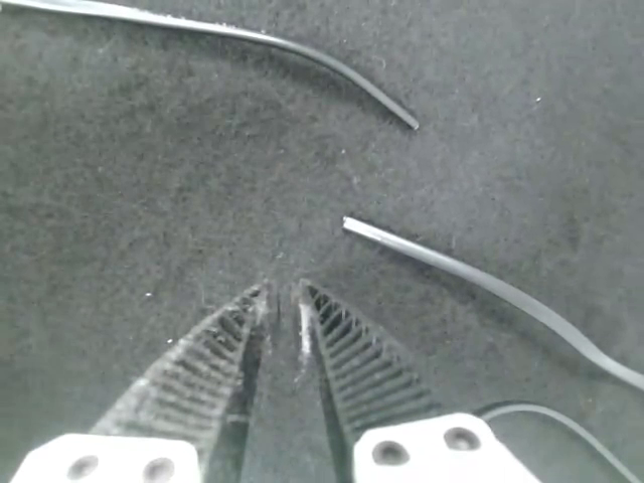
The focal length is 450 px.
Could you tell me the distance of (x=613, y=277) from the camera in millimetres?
152

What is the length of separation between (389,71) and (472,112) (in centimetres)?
2.9

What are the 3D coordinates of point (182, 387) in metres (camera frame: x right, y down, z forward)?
(-0.029, 0.029, 0.089)

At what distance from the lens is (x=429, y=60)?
0.138 metres

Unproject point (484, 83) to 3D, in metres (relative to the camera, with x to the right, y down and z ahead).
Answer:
(0.047, -0.049, 0.141)

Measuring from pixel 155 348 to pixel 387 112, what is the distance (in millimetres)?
104

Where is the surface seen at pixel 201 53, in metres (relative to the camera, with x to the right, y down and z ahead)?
(-0.038, -0.055, 0.133)

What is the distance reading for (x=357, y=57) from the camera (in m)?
0.137

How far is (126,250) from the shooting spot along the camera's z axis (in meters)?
0.140

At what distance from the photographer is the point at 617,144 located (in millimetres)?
147

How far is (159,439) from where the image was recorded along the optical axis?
0.246 ft

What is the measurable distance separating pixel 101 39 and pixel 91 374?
102mm

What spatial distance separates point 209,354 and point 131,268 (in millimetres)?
57

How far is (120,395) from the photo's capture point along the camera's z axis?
14.6 cm

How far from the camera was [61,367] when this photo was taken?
0.144 metres

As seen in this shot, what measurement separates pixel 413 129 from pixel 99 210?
9.9 centimetres

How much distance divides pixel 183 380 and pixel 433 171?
0.094 m

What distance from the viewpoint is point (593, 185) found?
14.8cm
